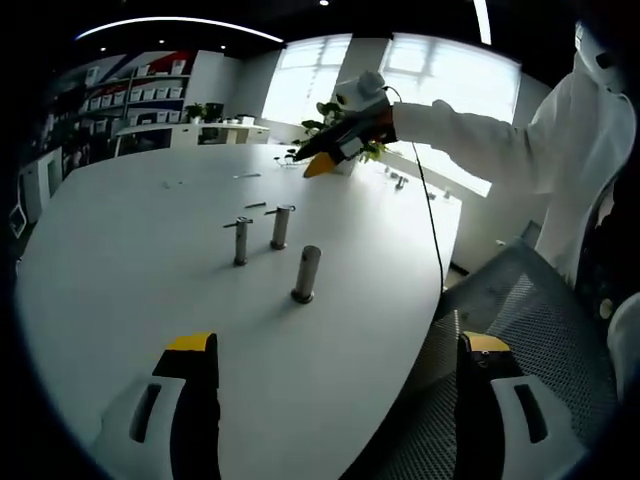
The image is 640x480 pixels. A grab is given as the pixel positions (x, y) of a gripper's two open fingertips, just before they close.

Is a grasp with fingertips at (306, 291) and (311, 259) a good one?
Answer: Yes

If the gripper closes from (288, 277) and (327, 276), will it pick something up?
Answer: Yes

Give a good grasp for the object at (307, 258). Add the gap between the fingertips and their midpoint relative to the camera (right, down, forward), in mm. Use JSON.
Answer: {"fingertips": [[290, 270], [322, 276]], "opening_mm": 35, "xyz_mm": [-28, 30, 225]}

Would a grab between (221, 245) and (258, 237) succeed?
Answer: Yes

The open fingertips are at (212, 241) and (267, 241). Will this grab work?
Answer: Yes

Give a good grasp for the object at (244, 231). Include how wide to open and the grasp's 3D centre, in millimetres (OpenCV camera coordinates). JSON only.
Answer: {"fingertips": [[223, 248], [257, 234]], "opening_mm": 56, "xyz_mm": [-113, -5, 246]}

